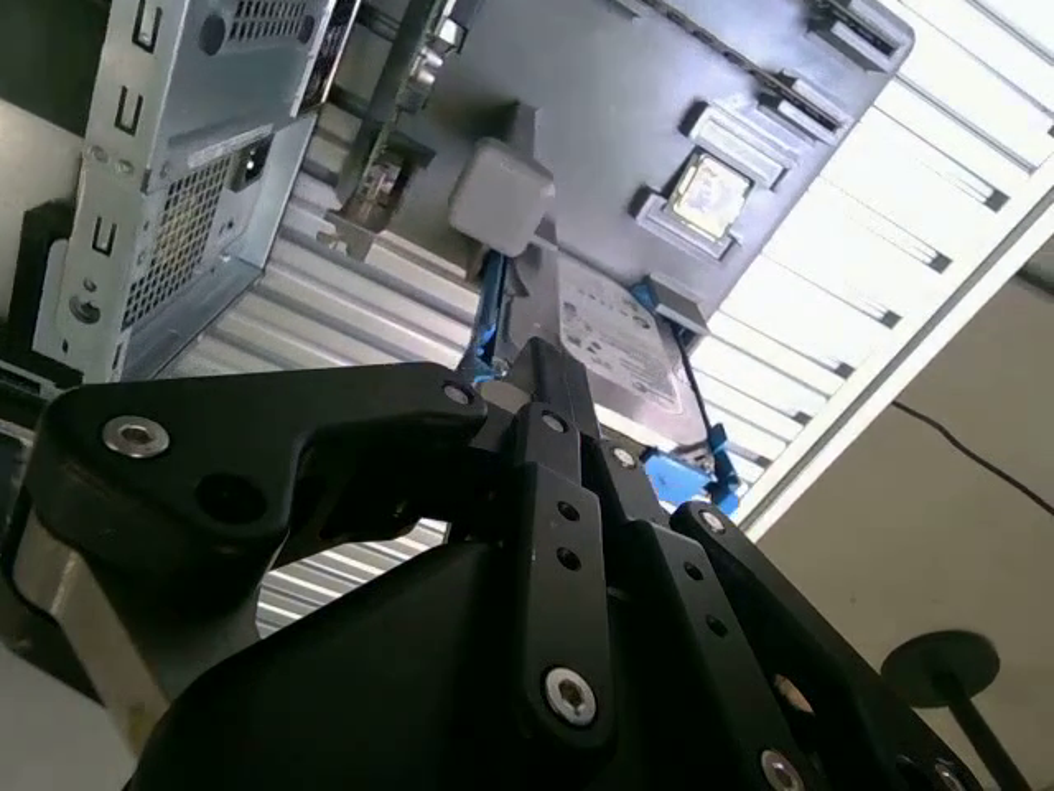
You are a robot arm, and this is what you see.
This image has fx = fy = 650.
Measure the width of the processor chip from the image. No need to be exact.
0.04 m
